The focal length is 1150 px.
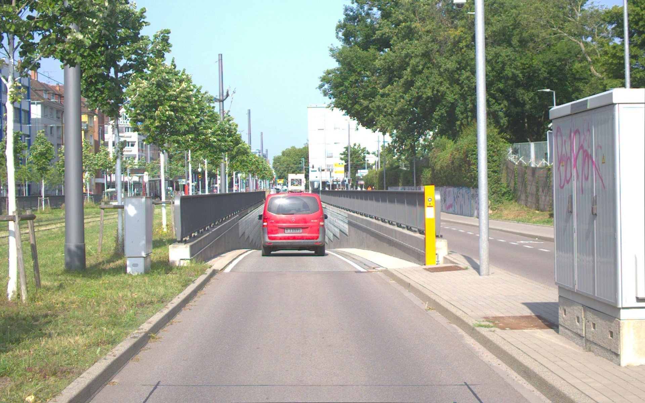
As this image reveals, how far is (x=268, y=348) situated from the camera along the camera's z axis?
452 inches

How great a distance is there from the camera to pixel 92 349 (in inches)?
409

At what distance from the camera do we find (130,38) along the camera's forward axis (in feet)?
81.6

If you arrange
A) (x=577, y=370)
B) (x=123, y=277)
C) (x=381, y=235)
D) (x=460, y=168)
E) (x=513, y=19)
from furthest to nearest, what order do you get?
(x=513, y=19), (x=460, y=168), (x=381, y=235), (x=123, y=277), (x=577, y=370)

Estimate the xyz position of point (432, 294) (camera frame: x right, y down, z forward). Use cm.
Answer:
(163, 140, 1669)

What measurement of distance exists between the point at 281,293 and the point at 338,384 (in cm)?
916

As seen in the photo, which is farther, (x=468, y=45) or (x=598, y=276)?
(x=468, y=45)

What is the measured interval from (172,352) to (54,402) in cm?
347

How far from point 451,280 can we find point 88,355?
1015 cm

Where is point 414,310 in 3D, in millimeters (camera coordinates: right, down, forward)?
(1285, 1524, 15652)

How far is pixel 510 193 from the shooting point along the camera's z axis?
189 feet

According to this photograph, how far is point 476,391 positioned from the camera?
9.03 metres

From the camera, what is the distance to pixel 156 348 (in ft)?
37.3

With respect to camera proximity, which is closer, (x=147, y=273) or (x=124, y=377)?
(x=124, y=377)

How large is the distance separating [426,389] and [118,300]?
700 cm

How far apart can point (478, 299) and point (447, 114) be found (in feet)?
207

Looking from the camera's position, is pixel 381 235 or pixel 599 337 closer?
pixel 599 337

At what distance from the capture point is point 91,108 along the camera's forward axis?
2164 cm

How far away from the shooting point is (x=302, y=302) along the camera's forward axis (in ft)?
54.5

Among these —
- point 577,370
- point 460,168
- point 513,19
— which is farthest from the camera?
point 513,19

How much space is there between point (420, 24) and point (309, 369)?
71.1 m

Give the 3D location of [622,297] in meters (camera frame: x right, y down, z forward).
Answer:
(2.36, 0.77, 9.01)

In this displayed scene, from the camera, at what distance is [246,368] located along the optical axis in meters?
10.1
